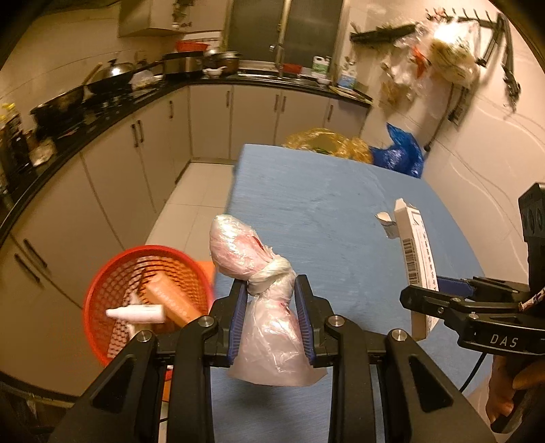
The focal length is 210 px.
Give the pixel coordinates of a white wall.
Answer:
(484, 164)

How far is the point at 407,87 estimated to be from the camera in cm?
77.3

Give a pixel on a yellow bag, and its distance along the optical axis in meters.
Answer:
(324, 143), 1.073 meters

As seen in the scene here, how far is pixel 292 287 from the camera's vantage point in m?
0.11

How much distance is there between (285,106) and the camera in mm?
1413

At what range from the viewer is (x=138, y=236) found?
1024 millimetres

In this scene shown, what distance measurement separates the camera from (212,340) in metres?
0.07

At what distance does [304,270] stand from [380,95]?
151.8cm

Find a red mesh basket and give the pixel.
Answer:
(112,283)

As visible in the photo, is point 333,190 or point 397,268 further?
point 333,190

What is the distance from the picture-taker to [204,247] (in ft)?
3.90

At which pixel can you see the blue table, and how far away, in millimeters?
[324, 211], 415 millimeters

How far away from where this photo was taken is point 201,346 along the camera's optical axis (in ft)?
0.21

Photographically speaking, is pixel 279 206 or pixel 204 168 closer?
pixel 279 206

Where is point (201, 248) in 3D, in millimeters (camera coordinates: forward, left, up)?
(1176, 409, -131)

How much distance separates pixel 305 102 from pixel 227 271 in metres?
1.62

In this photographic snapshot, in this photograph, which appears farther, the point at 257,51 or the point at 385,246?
the point at 257,51

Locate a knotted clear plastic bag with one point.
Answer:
[259,269]

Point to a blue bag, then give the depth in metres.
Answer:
(399,153), 0.816 metres

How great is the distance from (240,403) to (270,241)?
0.805 feet

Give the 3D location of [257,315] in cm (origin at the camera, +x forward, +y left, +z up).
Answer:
(10.0, 0.7, -4.5)

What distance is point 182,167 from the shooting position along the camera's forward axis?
1575mm

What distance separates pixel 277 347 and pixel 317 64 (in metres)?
2.23
